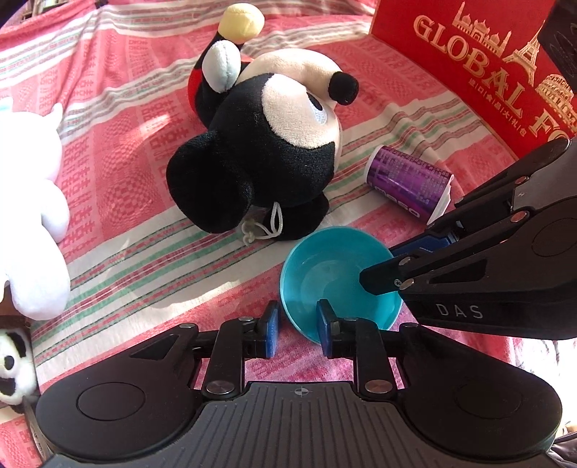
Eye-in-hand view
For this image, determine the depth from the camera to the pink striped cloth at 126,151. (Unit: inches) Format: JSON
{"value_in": 8.3}
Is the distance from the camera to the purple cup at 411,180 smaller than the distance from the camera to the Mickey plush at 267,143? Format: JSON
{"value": false}
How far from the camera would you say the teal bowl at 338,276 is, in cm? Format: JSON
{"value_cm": 16.3}
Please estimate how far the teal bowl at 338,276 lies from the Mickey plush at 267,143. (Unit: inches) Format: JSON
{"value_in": 3.5}
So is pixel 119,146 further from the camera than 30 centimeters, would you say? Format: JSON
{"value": false}
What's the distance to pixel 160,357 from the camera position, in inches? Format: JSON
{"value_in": 2.8}
